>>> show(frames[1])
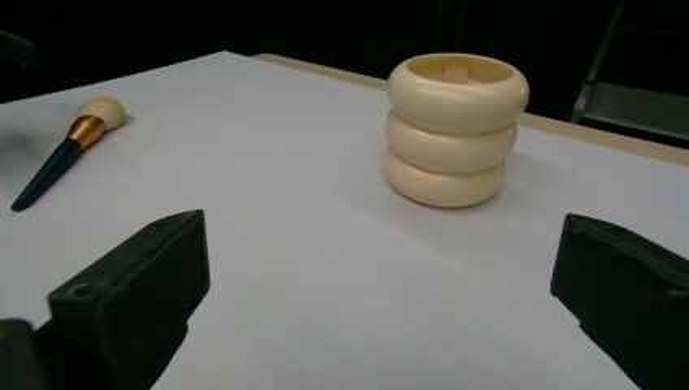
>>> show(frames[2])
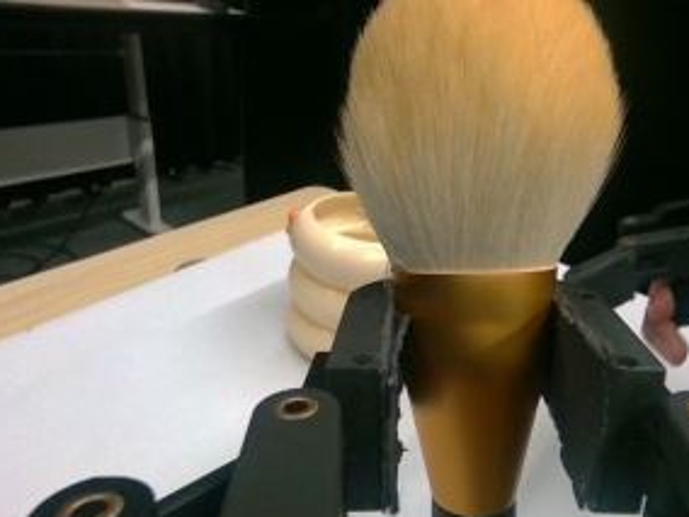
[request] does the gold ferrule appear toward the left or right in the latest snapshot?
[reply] right
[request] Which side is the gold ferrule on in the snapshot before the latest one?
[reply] left
